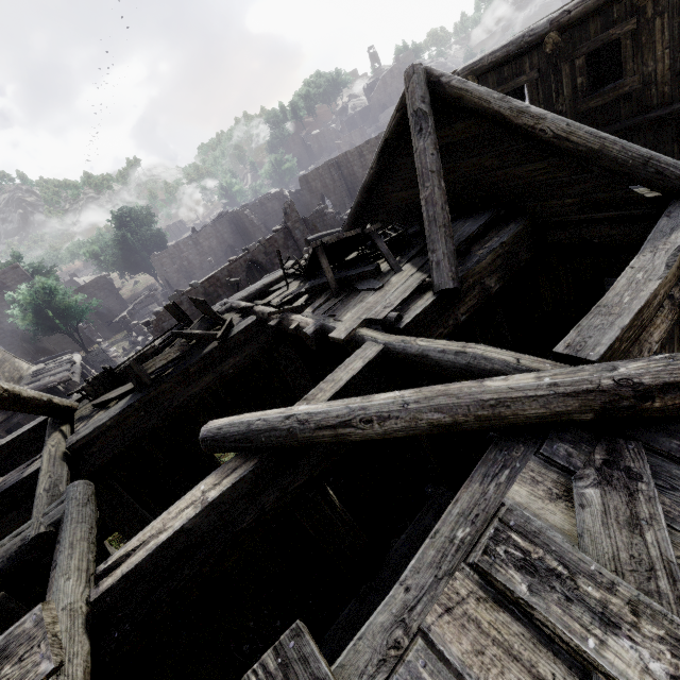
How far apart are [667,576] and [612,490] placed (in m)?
0.51

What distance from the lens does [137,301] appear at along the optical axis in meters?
34.2

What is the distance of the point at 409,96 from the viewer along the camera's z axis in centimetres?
650

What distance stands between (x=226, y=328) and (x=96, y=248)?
7150 cm

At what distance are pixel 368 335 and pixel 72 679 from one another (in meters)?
4.57

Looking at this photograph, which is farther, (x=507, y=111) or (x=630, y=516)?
(x=507, y=111)

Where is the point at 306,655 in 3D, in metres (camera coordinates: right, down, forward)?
(-0.20, 1.87, 2.02)

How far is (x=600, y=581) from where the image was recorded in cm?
193

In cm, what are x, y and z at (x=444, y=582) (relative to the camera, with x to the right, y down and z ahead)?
(70, 162, 227)

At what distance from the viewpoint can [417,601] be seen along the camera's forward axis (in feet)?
7.38

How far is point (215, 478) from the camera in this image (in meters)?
3.97

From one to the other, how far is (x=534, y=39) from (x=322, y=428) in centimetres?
1146

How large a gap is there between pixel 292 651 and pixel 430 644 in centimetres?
83

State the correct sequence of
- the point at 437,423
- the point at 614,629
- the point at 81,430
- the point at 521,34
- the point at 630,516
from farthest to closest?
the point at 521,34 → the point at 81,430 → the point at 437,423 → the point at 630,516 → the point at 614,629

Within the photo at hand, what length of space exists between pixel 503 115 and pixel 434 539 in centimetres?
686

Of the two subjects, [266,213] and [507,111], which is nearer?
[507,111]

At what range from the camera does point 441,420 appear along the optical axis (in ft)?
9.95

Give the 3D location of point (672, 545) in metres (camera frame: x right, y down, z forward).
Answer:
(1.96, 1.21, 2.01)

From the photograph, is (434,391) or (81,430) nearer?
(434,391)

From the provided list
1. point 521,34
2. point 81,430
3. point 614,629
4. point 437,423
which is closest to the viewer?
point 614,629

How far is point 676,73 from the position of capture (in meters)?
7.54

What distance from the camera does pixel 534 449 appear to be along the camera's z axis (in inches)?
108

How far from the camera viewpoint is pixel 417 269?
626 cm
